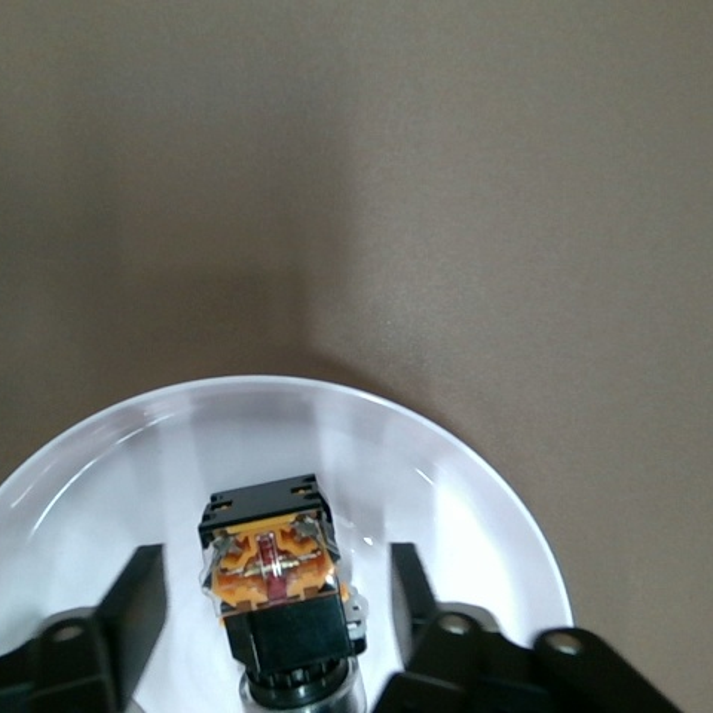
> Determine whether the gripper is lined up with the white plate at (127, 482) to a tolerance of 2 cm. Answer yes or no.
No.
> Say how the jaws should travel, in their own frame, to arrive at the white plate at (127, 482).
Left: 4.3 cm / up: 2.3 cm / forward: 0.6 cm.
